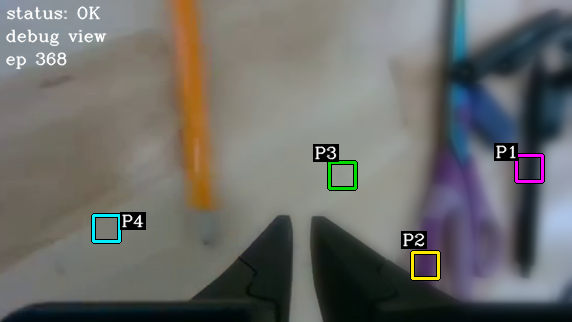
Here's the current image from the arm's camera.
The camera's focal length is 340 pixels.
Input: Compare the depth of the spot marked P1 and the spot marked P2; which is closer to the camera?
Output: That would be the spot marked P2.
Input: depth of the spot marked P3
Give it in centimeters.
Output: Close to 14.7cm.
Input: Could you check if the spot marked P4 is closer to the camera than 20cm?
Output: yes
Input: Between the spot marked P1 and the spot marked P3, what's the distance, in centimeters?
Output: It comes to 15.6cm.
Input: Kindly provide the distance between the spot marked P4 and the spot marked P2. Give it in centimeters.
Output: Roughly 14.3cm.
